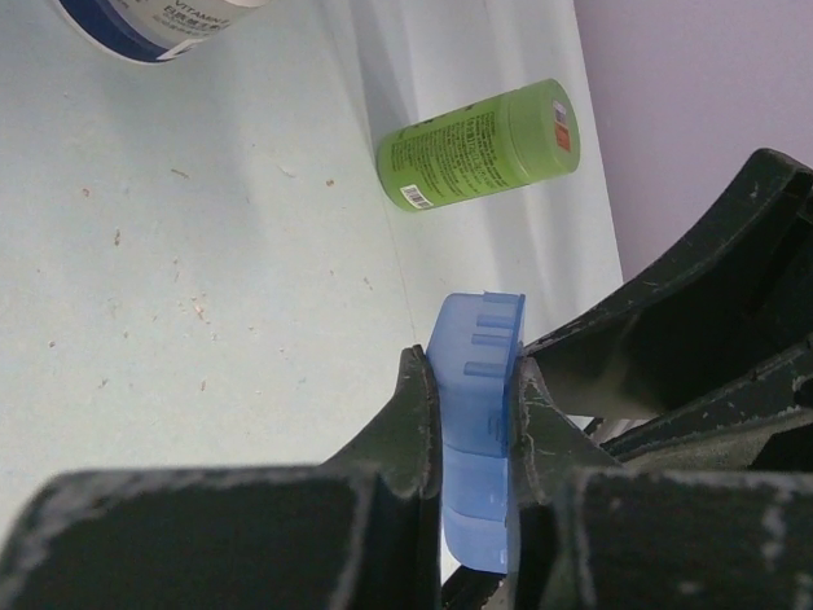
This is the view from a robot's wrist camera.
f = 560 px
the bottle at [499, 144] side-to-side offset: right 7 mm
